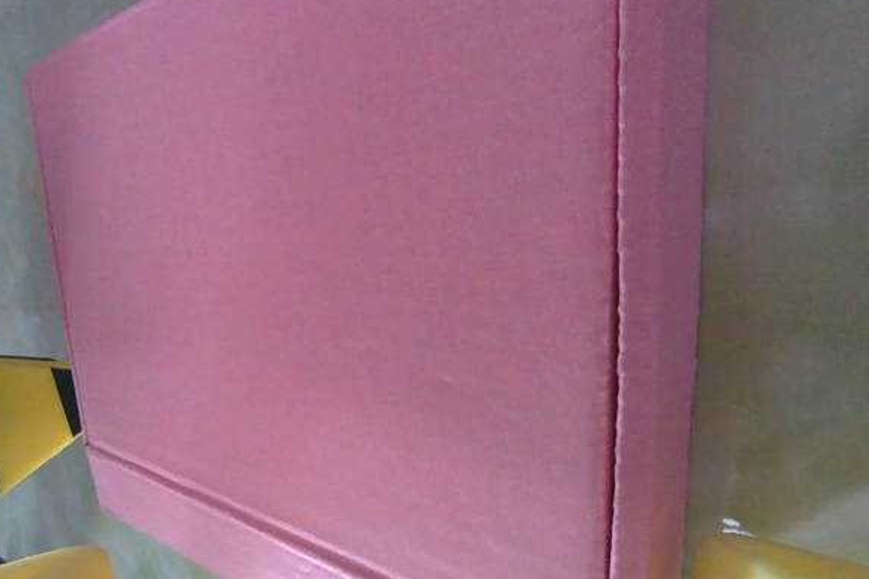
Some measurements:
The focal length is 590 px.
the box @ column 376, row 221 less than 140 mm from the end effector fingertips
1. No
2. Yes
2
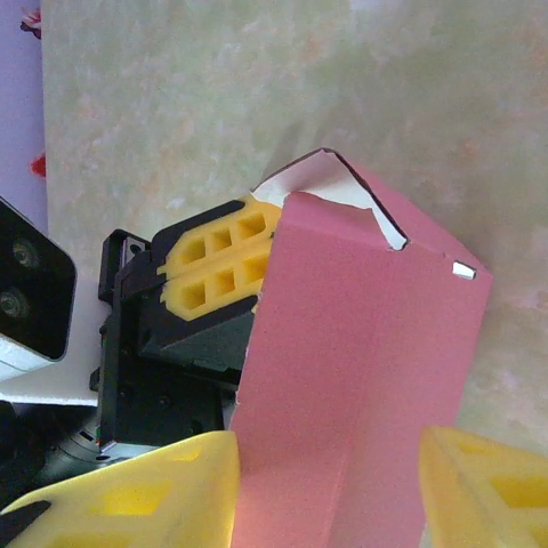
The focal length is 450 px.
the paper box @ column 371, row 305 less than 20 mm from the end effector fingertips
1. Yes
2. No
2
